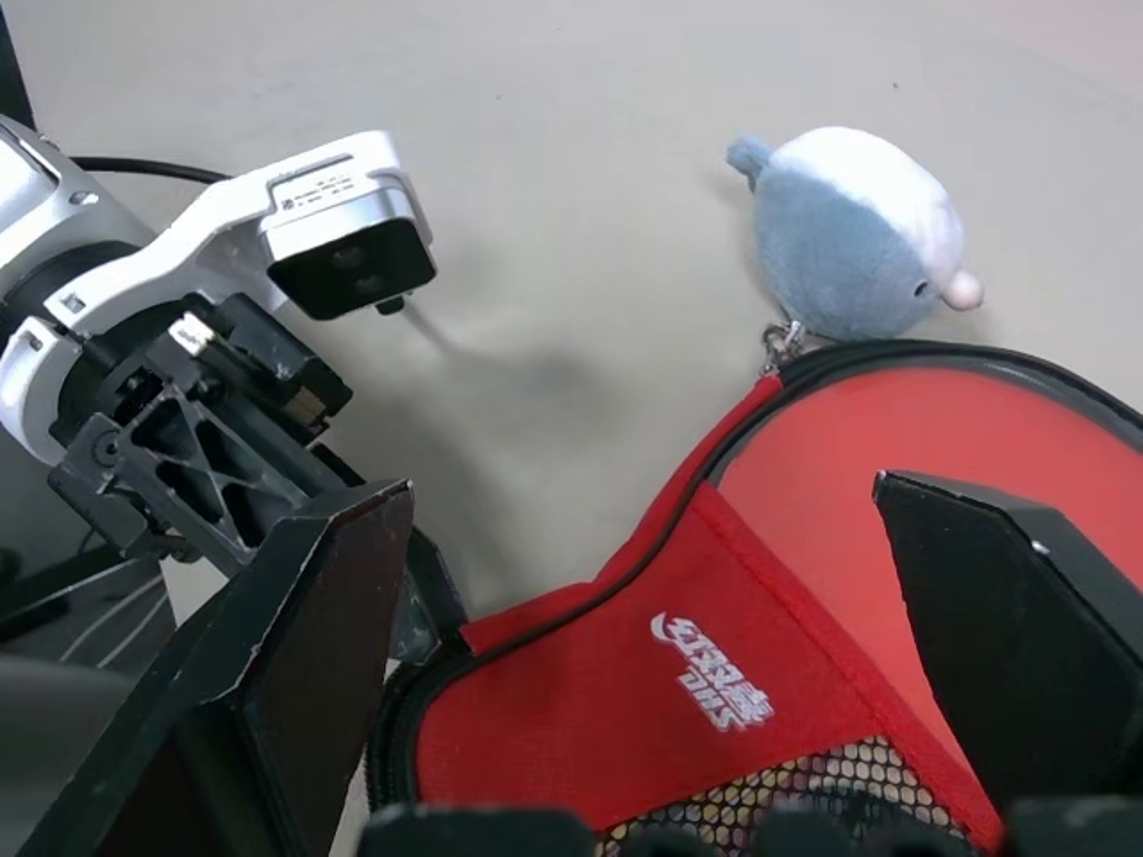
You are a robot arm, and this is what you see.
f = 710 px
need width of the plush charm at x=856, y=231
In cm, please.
6.3cm, roughly.
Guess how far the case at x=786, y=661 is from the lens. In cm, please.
18.4cm.
